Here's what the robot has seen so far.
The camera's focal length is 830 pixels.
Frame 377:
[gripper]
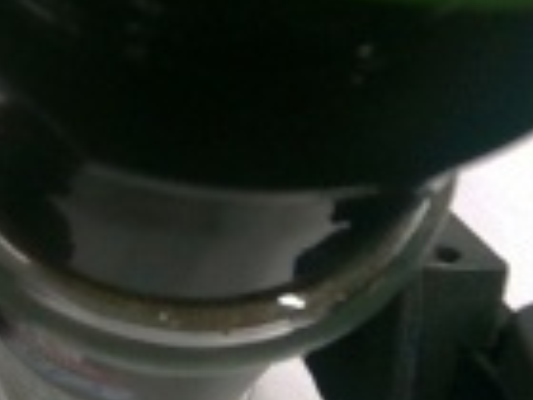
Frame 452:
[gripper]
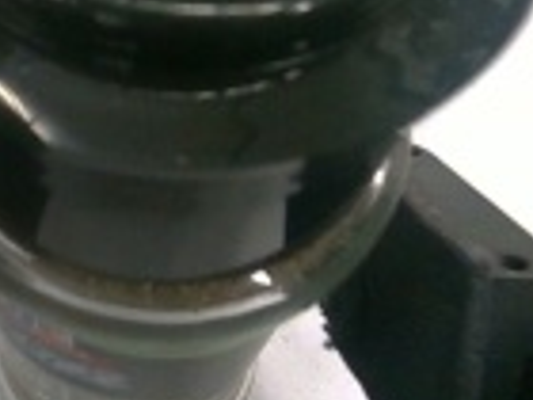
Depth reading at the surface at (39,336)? 2.7 inches
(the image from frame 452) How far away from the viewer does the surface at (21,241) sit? 2.3 inches
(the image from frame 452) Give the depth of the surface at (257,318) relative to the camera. 2.5 inches
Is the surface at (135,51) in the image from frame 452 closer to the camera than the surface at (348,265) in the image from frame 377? yep
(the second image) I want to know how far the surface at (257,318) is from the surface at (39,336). 0.7 inches
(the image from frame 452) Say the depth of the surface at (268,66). 1.8 inches
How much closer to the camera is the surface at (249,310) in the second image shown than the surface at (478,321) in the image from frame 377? 0.8 inches
